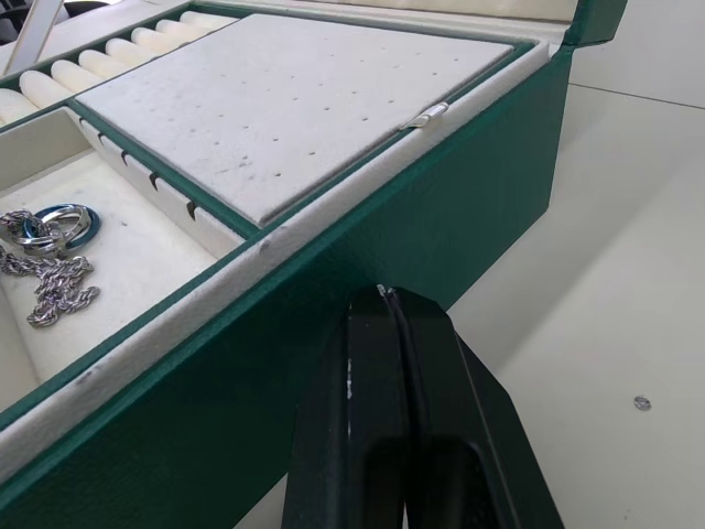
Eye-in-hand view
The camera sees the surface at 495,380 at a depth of 7 centimeters.
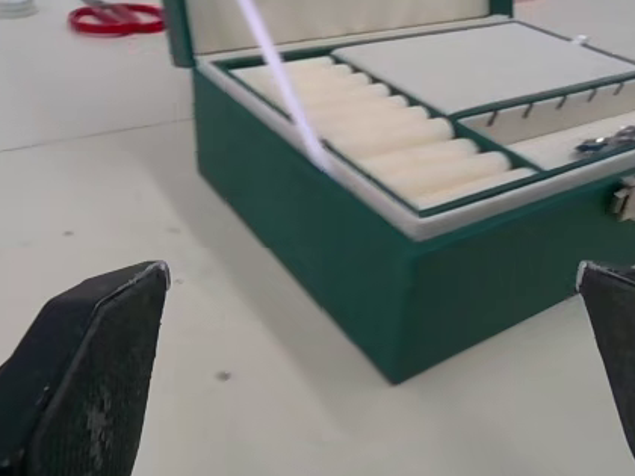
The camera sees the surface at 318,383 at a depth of 20 centimeters.
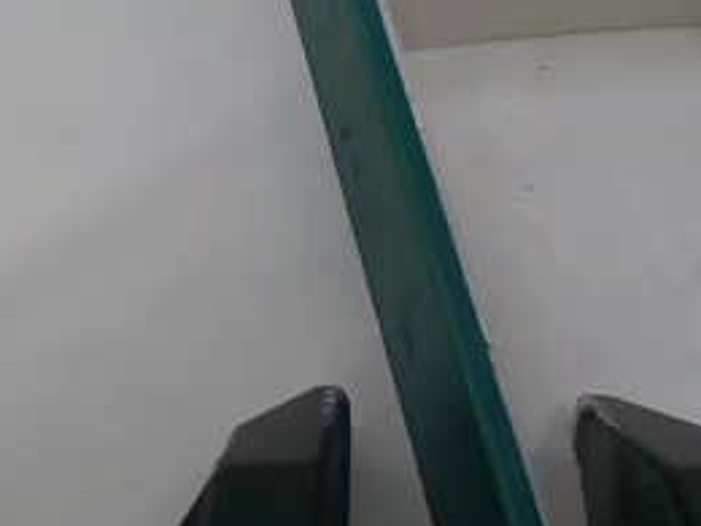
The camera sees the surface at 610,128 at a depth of 12 centimeters.
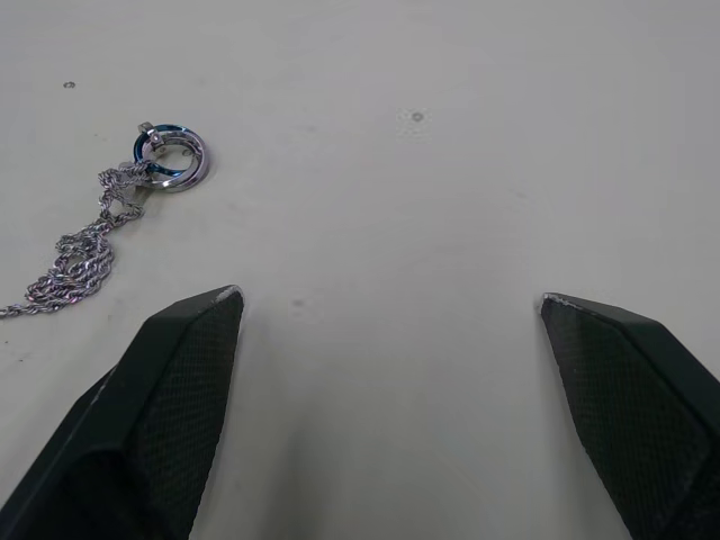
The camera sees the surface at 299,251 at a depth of 12 centimeters.
